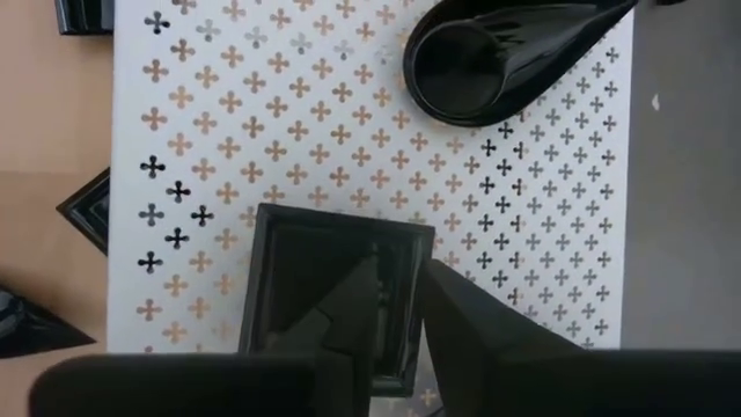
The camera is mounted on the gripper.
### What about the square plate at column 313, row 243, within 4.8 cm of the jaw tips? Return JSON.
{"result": true}

